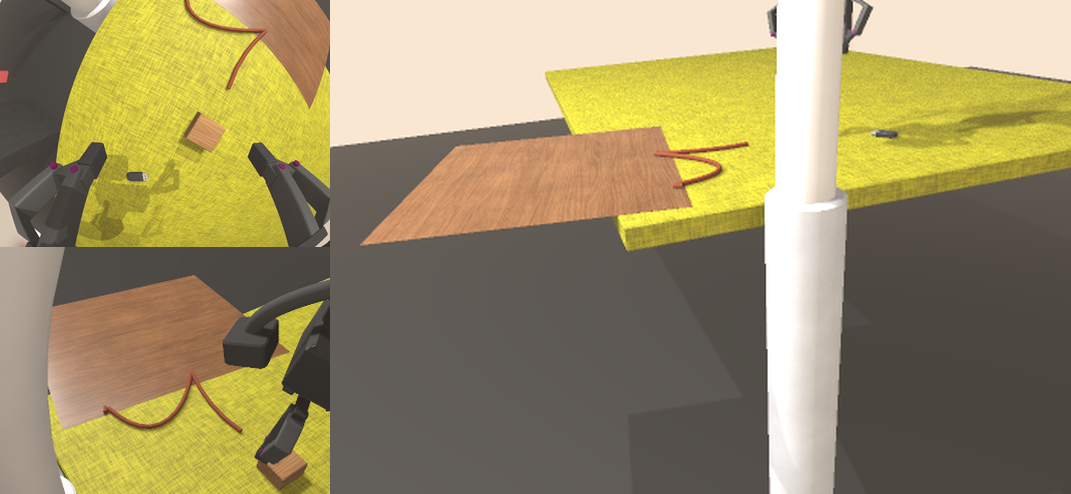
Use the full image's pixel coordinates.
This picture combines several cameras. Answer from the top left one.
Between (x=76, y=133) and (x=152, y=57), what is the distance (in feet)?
0.633

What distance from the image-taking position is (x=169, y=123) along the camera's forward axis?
0.718ft

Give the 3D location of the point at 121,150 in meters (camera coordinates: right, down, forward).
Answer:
(-0.076, 0.046, 0.232)

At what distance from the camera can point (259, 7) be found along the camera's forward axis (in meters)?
0.161

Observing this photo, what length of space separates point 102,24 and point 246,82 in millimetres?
265

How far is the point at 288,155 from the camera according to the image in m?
0.225

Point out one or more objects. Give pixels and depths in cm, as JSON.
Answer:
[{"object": "plug", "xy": [137, 176], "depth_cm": 23.3}, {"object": "block", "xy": [204, 131], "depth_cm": 19.3}]

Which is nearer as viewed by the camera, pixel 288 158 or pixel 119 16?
pixel 119 16

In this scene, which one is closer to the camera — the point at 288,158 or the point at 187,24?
the point at 187,24

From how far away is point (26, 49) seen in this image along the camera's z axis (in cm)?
87.8

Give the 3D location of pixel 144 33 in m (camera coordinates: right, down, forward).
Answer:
(-0.032, -0.142, 0.188)

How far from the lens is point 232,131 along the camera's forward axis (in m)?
0.218

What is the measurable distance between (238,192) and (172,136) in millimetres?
193

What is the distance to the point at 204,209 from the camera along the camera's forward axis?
0.258 m

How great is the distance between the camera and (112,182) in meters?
0.249

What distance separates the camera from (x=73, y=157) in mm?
242

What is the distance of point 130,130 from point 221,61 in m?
0.183
